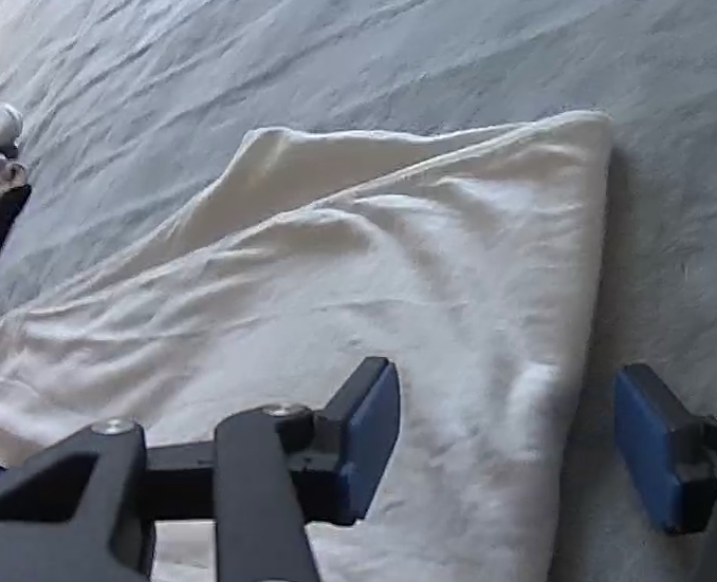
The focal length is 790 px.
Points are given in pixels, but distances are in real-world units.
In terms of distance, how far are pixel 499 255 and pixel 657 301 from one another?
1.65 inches

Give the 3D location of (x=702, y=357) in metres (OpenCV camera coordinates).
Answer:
(0.072, 0.015, 0.154)

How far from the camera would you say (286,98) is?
1.111ft

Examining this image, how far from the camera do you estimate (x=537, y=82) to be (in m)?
0.235

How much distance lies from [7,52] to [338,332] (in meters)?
0.887

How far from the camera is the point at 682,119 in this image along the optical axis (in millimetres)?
188

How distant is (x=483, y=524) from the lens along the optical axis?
15.6cm

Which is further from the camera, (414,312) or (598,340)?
(414,312)

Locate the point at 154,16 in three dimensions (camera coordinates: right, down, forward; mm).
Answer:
(-159, -200, 553)

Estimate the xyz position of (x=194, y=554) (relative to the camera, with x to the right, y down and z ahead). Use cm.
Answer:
(-4.9, 7.5, 21.4)

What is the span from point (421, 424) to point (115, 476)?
10.8cm

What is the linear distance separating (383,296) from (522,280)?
4.4 centimetres

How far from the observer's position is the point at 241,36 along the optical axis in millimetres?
413

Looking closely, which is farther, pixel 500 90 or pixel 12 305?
pixel 12 305

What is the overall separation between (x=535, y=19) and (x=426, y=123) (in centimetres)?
5.3

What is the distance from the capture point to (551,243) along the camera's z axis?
0.602 ft

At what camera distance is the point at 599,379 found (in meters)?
0.168

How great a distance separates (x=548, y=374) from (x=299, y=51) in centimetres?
24.3

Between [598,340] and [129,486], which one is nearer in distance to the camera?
[129,486]

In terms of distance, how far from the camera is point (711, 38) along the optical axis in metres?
0.196

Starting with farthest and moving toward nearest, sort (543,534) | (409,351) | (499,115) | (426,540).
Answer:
(499,115) > (409,351) > (426,540) > (543,534)

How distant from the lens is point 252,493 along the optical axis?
8.2 centimetres

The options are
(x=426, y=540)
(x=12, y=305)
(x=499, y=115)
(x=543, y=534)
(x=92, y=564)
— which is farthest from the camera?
(x=12, y=305)
